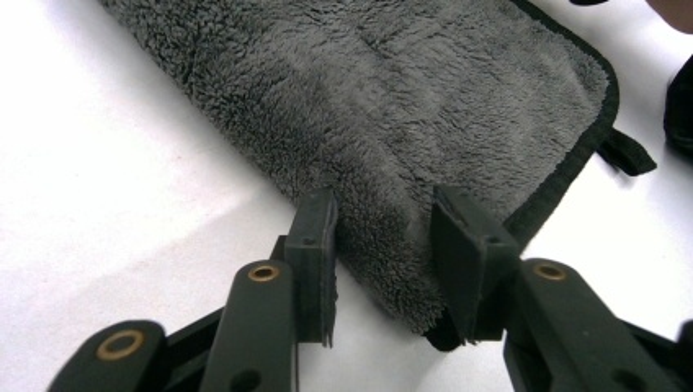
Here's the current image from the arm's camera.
* **nearest to cam (the spot at pixel 605,226|the spot at pixel 533,67):** The spot at pixel 605,226
* **the spot at pixel 391,144 z-depth:** 109 mm
* **depth offset the spot at pixel 49,92 relative to the spot at pixel 265,281:** 50 mm
* **farther item, the spot at pixel 657,54 vs the spot at pixel 162,227:** The spot at pixel 657,54
